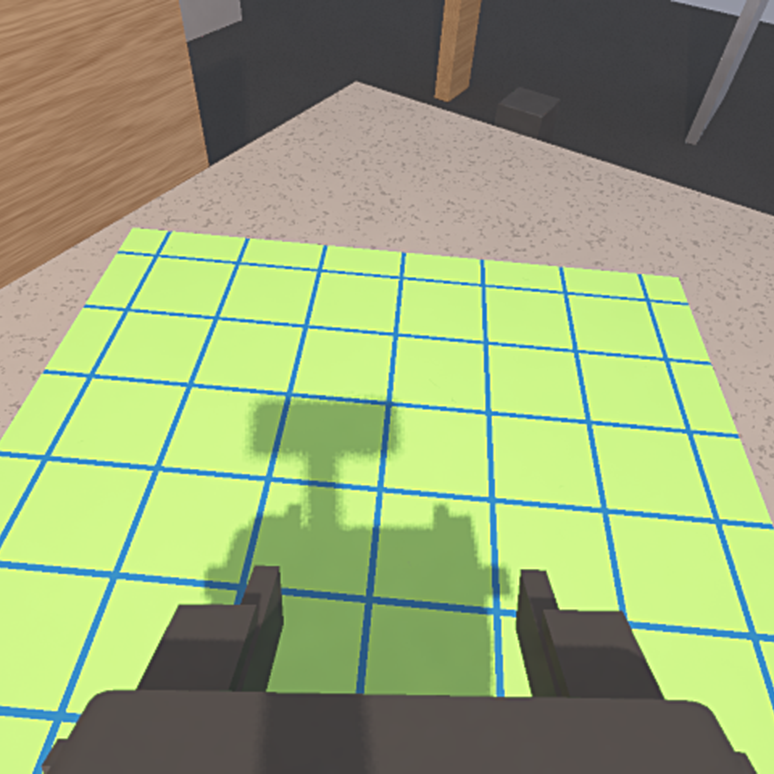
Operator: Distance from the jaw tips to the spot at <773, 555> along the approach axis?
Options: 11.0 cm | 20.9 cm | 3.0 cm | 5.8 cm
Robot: 11.0 cm
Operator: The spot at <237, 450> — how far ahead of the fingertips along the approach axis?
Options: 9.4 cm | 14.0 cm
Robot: 14.0 cm
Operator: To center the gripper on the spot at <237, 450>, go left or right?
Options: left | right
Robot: left
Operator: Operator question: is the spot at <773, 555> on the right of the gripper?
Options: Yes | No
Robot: Yes
